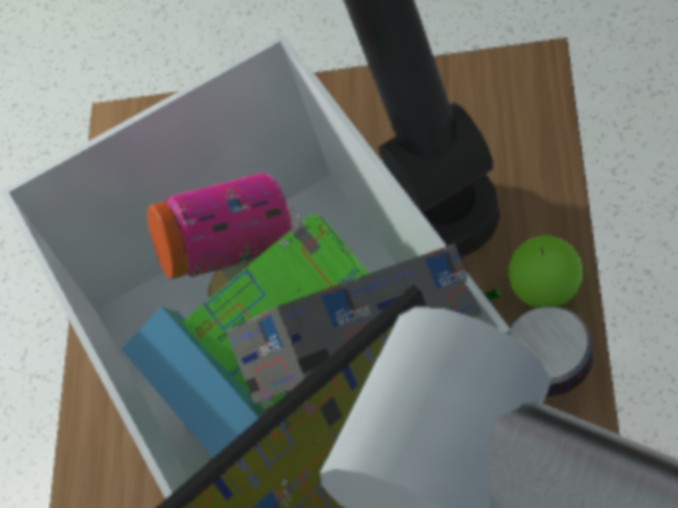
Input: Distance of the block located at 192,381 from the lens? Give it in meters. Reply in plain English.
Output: In this image, the depth of the block located at 192,381 is roughly 1.2 m.
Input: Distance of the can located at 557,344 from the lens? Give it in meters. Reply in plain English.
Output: In this image, the depth of the can located at 557,344 is roughly 1.3 m.
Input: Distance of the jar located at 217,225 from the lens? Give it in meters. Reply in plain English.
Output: In this image, the depth of the jar located at 217,225 is roughly 1.2 m.
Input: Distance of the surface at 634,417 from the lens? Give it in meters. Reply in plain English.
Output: In this image, the depth of the surface at 634,417 is roughly 2.0 m.
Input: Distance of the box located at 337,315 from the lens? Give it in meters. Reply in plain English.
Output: In this image, the depth of the box located at 337,315 is roughly 1.0 m.
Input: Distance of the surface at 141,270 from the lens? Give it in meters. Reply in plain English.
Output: In this image, the depth of the surface at 141,270 is roughly 1.4 m.
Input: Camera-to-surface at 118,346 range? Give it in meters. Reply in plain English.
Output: From the lens, the surface at 118,346 is about 1.4 m away.
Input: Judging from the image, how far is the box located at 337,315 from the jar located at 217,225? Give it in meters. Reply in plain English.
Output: Measured point to point, the box located at 337,315 and the jar located at 217,225 are 0.2 m apart.
